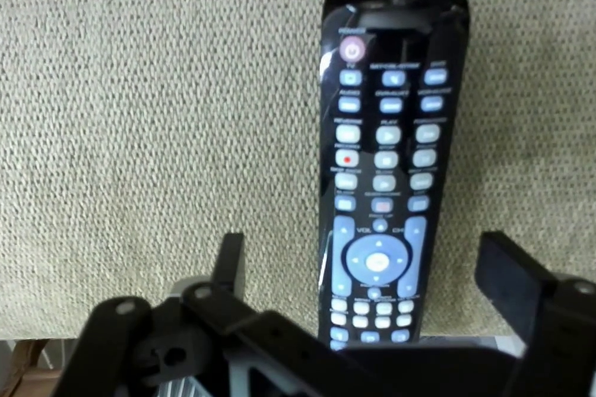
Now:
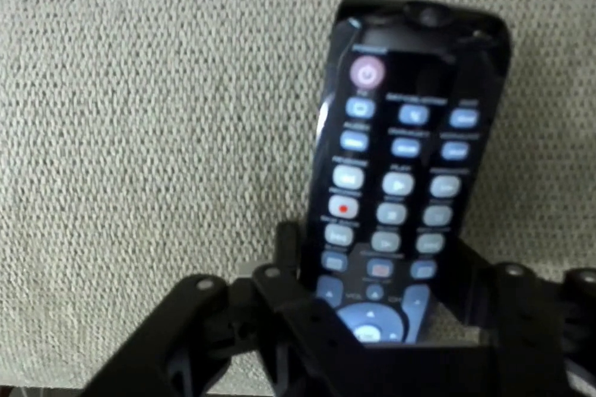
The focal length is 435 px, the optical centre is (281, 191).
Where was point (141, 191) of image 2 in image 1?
[222, 168]
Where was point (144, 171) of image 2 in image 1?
[225, 151]
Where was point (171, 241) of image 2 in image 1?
[246, 209]
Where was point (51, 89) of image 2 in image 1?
[142, 83]
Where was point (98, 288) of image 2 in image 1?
[184, 250]
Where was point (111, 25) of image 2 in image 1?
[189, 24]
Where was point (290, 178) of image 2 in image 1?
hidden
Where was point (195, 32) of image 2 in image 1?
[264, 30]
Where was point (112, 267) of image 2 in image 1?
[196, 232]
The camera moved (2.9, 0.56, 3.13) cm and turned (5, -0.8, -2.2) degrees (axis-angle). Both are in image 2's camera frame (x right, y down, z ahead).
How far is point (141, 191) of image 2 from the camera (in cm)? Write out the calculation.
In image 1: (222, 168)
Lens distortion: small
Without the rotation = (222, 168) rotated by (-5, 0.8, 2.2) degrees = (228, 204)
Shift in x = 228 − 141 = 87 px
Pixels from centre = 228 − 281 = -53 px
Depth = (focal length × move right − pixels from centre × move ahead) / shift = (435 × 2.9 − (-53) × 3.13) / 87 = (1261.5 − (-165.89)) / 87 = 1427.39 / 87 = 16.4 cm
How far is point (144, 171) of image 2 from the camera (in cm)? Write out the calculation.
In image 1: (225, 151)
Lens distortion: small
Without the rotation = (225, 151) rotated by (-5, 0.8, 2.2) degrees = (232, 187)
Shift in x = 232 − 144 = 88 px
Pixels from centre = 232 − 281 = -49 px
Depth = (focal length × move right − pixels from centre × move ahead) / shift = (435 × 2.9 − (-49) × 3.13) / 88 = (1261.5 − (-153.37)) / 88 = 1414.87 / 88 = 16.1 cm
